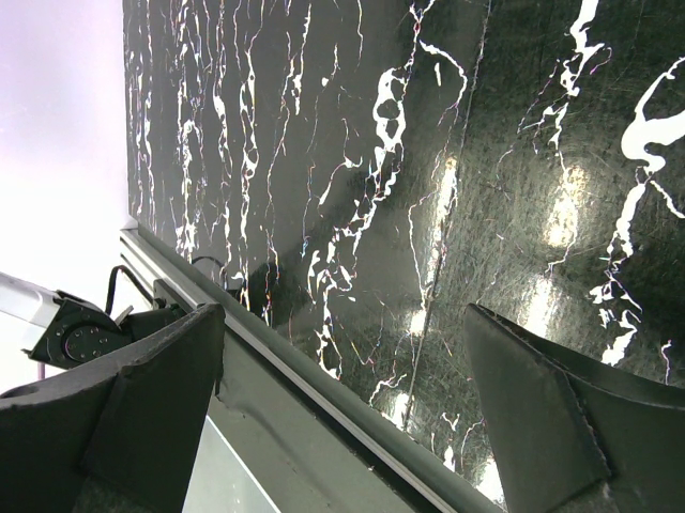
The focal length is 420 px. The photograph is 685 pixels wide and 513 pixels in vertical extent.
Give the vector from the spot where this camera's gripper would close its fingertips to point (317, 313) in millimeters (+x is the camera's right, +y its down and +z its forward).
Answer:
(-19, 19, 154)

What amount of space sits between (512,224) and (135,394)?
0.521ft

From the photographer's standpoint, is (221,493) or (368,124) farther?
(221,493)

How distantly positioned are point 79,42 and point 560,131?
2.213 feet

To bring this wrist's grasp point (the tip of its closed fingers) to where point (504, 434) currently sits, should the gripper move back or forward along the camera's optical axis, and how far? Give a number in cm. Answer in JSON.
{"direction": "back", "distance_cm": 3.7}

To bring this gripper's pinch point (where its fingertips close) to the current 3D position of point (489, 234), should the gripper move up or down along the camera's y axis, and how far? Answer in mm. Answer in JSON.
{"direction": "up", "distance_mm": 32}

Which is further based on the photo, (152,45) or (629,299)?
(152,45)

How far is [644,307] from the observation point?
0.15 meters

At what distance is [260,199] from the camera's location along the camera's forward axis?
346mm

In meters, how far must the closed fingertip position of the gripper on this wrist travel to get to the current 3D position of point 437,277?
0.09

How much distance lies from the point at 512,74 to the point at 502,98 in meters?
0.01

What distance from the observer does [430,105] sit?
210mm

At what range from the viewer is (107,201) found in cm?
67.6

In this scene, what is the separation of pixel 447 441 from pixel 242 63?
321 millimetres

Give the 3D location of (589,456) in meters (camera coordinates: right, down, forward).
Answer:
(0.043, 0.035, 0.074)

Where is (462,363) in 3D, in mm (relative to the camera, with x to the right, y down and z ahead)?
(59, 52, 213)

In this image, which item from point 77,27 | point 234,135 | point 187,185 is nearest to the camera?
point 234,135

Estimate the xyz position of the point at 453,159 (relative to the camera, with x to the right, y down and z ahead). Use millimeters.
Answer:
(52, -49, 204)

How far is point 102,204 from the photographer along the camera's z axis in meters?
0.67

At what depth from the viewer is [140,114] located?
56.5 cm

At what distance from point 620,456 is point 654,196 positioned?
0.12 metres

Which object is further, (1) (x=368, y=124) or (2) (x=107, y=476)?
(1) (x=368, y=124)

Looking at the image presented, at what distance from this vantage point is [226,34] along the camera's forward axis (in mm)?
362

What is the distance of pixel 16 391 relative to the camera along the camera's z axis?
78 mm

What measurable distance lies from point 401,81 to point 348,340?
0.16 meters

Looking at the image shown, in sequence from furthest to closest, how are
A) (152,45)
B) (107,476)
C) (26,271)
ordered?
(26,271) > (152,45) > (107,476)

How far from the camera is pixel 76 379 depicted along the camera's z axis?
0.270ft
